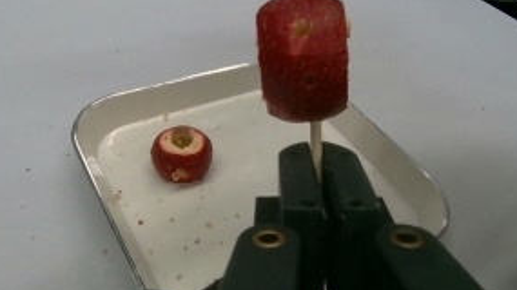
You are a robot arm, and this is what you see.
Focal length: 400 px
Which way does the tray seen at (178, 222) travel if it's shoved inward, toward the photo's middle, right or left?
right

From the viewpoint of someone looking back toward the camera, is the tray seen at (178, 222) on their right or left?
right

